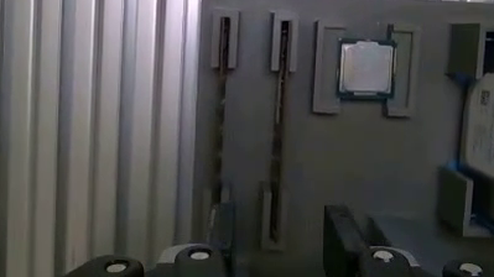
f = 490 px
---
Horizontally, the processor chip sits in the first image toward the right.
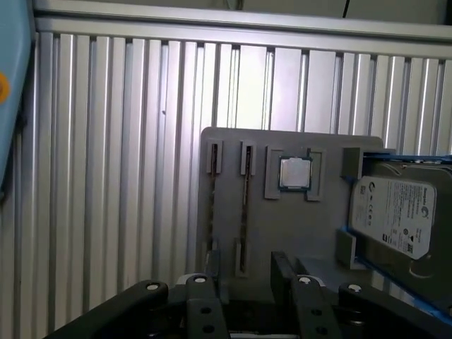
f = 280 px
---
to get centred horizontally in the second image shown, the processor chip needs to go left.
